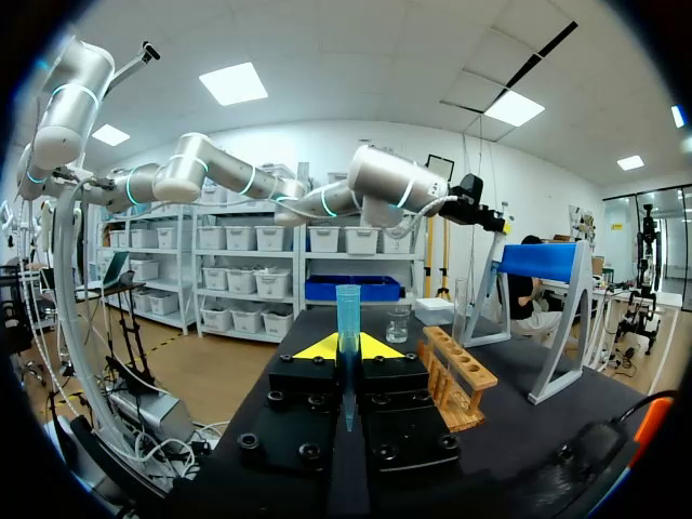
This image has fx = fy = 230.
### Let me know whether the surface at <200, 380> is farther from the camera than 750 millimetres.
yes

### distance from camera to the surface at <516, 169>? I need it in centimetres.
260.6 centimetres

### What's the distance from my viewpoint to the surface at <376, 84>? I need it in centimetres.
182.3 centimetres

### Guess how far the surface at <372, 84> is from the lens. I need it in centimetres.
182.4 centimetres

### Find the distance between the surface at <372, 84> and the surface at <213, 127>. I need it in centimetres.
218.1 centimetres

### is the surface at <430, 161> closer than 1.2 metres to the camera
no

